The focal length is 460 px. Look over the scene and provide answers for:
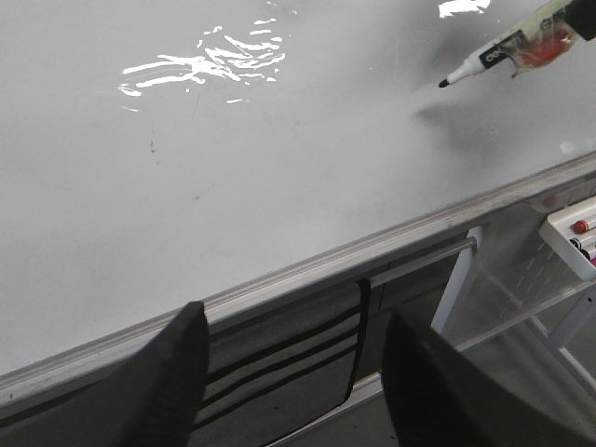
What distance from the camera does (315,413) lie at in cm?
61.0

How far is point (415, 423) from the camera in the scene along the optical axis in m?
0.09

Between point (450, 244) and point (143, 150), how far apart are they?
344mm

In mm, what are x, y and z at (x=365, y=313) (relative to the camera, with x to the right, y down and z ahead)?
(71, 114, 485)

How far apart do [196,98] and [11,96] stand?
98 millimetres

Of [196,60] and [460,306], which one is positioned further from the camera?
[460,306]

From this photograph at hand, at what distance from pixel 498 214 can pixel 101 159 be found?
12.73 inches

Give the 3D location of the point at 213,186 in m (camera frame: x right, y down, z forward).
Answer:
(-0.055, -0.012, 0.299)

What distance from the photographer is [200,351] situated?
4.01 inches

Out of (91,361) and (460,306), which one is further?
(460,306)

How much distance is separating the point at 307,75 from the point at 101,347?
0.22m

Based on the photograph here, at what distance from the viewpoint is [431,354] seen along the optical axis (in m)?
0.09

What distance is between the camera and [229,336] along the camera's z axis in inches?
15.92

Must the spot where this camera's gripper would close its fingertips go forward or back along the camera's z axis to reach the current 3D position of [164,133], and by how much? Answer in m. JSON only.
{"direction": "forward", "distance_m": 0.165}

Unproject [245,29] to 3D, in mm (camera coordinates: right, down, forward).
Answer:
(-33, -110, 288)

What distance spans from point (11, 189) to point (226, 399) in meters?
0.30

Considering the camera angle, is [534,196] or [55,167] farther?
[534,196]

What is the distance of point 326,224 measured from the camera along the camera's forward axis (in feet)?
1.10

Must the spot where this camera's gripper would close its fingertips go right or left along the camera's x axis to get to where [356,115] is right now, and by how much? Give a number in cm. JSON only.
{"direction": "right", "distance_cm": 4.1}

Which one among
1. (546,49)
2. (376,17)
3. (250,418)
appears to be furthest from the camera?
(250,418)

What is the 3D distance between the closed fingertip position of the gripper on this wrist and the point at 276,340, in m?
0.34

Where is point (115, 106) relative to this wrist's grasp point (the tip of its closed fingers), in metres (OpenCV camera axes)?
(-0.105, -0.090, 0.152)

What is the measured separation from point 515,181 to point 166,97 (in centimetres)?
29.3

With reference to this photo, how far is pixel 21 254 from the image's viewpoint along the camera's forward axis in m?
0.27

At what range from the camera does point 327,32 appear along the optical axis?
308 millimetres

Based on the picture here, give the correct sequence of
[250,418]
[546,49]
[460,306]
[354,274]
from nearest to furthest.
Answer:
[546,49] → [354,274] → [250,418] → [460,306]

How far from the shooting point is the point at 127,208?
0.923 ft
